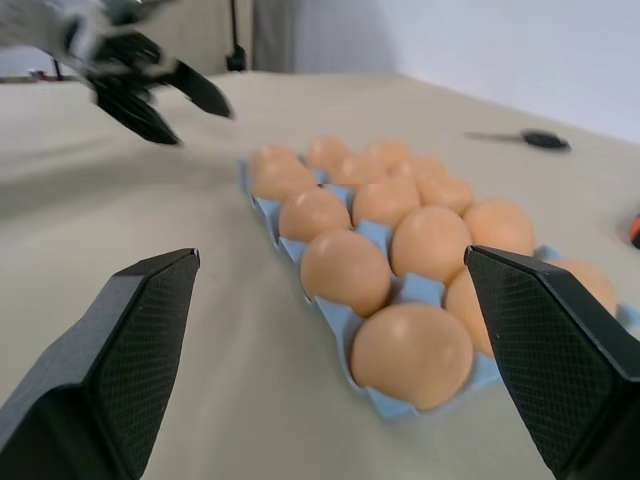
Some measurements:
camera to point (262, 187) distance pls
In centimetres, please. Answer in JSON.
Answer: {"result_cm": 24.5}
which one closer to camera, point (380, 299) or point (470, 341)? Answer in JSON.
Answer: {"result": "point (470, 341)"}
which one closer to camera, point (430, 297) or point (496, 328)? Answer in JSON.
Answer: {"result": "point (496, 328)"}
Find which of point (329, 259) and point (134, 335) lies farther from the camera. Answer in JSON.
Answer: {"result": "point (329, 259)"}
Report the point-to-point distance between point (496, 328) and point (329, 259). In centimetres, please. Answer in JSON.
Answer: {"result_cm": 10.0}
